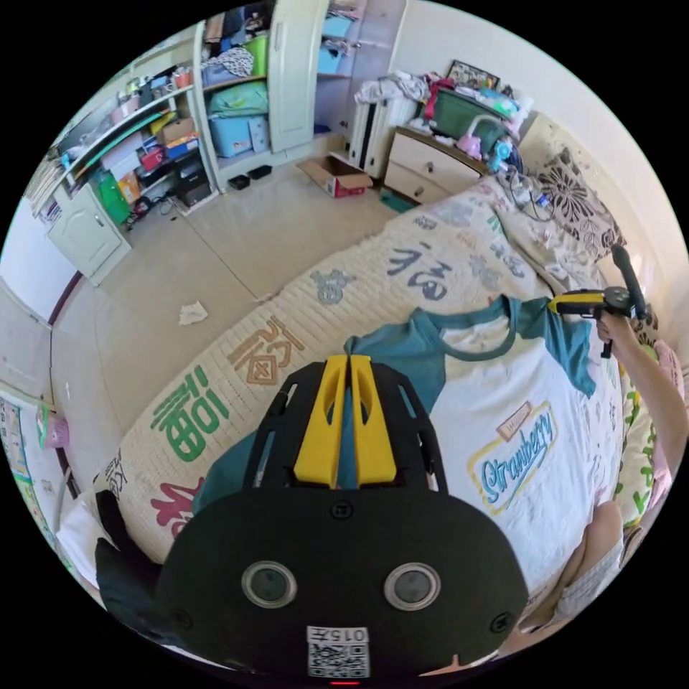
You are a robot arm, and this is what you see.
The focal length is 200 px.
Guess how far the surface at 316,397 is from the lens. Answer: 90 mm
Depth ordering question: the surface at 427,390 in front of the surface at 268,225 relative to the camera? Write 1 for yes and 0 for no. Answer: 1
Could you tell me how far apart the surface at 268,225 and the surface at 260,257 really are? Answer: 270 mm
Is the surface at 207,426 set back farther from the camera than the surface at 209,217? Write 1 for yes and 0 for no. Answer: 0
